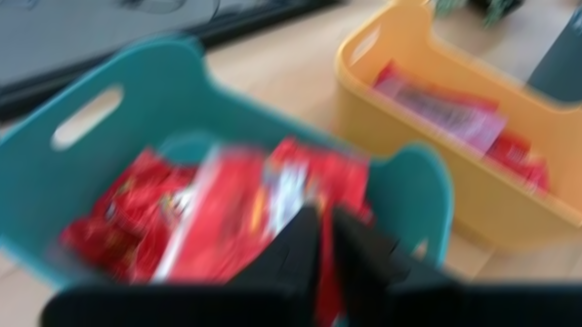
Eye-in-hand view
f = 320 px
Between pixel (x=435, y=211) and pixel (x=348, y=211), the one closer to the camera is pixel (x=348, y=211).
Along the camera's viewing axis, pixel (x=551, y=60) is 30.4 cm out.
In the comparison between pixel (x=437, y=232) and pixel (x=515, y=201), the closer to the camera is pixel (x=437, y=232).
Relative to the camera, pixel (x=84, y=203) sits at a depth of 19.4 cm.
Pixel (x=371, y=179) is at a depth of 20.7 cm.
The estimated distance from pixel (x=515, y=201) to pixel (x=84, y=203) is 25.5 cm.
